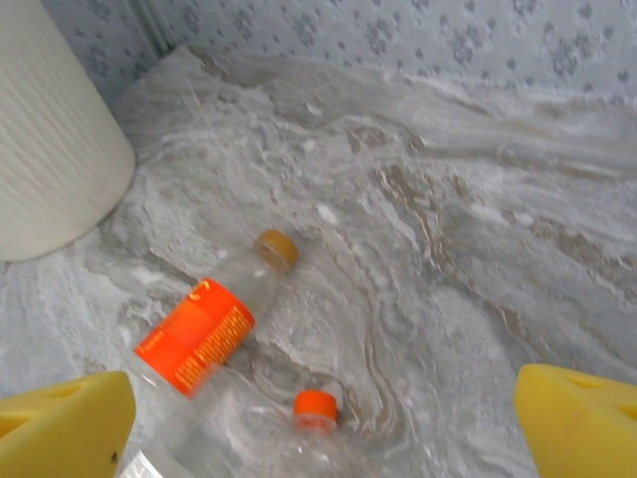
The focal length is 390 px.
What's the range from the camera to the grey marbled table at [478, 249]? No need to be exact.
0.35 meters

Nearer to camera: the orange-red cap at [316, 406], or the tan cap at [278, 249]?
the orange-red cap

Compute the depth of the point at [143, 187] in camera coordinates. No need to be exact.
0.48 meters

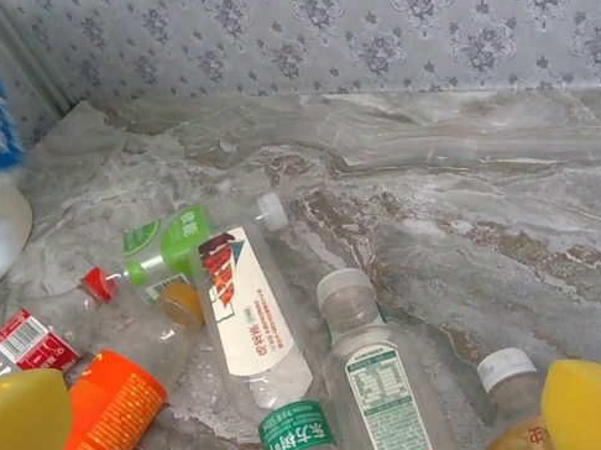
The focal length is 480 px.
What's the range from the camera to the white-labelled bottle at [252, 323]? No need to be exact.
0.31 meters

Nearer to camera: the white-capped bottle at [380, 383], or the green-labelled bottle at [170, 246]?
the white-capped bottle

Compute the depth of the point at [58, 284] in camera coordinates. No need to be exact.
0.48 meters

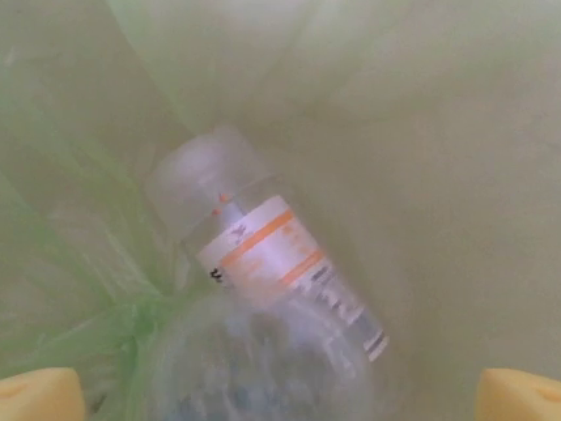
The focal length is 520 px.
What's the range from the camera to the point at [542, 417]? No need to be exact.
0.07 meters

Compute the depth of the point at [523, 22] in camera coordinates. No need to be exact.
0.31 meters

